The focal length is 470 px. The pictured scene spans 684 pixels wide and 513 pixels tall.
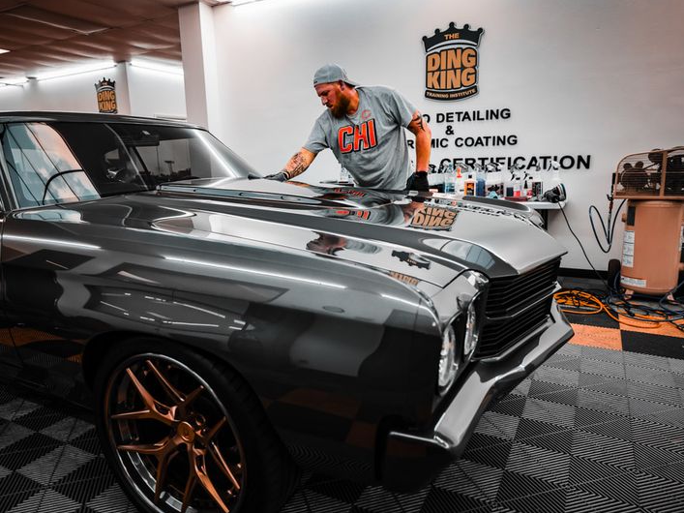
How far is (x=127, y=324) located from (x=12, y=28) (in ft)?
29.2

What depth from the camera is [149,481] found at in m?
1.49

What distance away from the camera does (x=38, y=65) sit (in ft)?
35.0

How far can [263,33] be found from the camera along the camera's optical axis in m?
6.05

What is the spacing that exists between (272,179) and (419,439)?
1.67m

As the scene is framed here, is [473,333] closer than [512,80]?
Yes

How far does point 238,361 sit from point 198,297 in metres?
0.20

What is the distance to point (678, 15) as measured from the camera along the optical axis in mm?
4327

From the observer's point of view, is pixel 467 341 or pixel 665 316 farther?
pixel 665 316

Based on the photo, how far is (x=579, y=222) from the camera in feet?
16.2

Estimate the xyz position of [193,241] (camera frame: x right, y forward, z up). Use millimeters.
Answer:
(-425, 1340, 43)

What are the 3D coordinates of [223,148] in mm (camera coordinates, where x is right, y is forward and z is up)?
(-641, 2519, 580)

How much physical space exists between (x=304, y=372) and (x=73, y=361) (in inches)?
33.4

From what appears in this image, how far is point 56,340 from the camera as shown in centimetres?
149

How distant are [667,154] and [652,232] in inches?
24.2

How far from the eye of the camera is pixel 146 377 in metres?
1.42

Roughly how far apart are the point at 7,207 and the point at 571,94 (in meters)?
4.87

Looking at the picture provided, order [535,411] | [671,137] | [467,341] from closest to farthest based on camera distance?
[467,341] → [535,411] → [671,137]

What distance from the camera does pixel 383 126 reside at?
2998 mm

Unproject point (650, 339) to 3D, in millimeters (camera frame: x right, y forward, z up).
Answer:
(2024, 3181, -543)

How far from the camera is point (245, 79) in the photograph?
626 centimetres

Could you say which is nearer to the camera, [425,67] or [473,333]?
[473,333]

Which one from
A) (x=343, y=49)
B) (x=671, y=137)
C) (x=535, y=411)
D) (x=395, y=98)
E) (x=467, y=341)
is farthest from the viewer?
(x=343, y=49)
